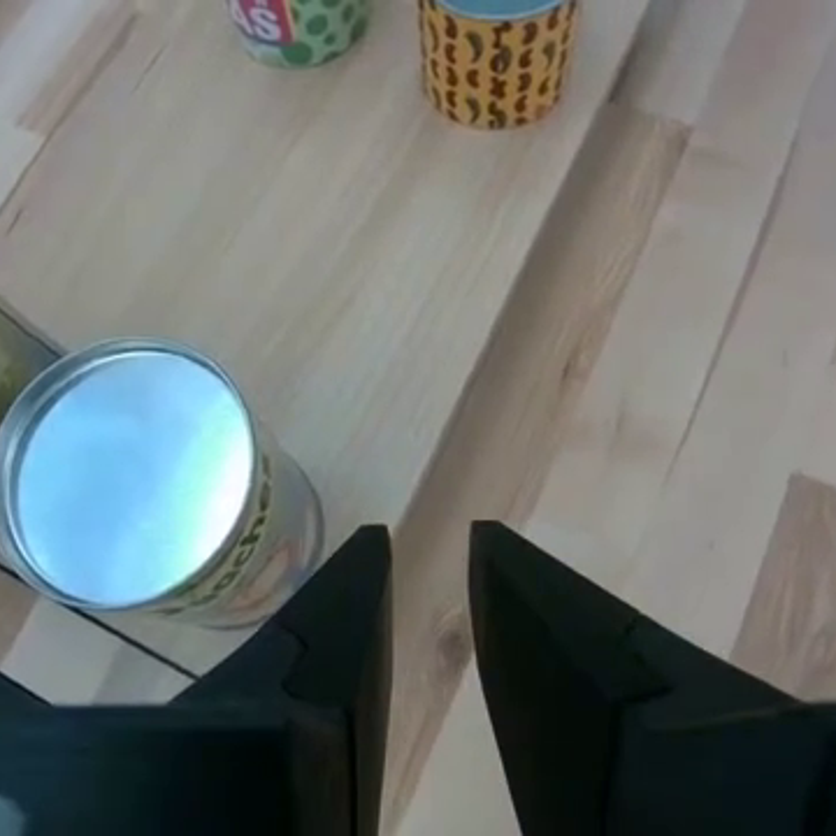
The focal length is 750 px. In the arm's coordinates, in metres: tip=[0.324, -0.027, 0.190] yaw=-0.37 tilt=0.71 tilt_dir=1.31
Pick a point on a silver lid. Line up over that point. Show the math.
Silver lid: pixel (121, 456)
Going straight down, the gripper lands at: (431, 650)
Gap right in the picture ~ -0.074 m
Gap up in the picture ~ 0.037 m
Picture right, in the arm's axes = (cos(yaw), sin(yaw)) = (cos(-0.37), sin(-0.37)) = (0.932, -0.362)
Picture up, in the arm's axes = (-sin(yaw), cos(yaw)) = (0.362, 0.932)
Move = gap right * picture right + gap up * picture up = -0.074 * (0.932, -0.362) + 0.037 * (0.362, 0.932) = (-0.056, 0.061) m
New position = tip + move = (0.324, -0.027) + (-0.056, 0.061) = (0.268, 0.034) m
Distance to move = sqrt((-0.056)**2 + 0.061**2) = 0.083 m
Lined up already (within 0.02 m)? 0.083 >= 0.02, so no
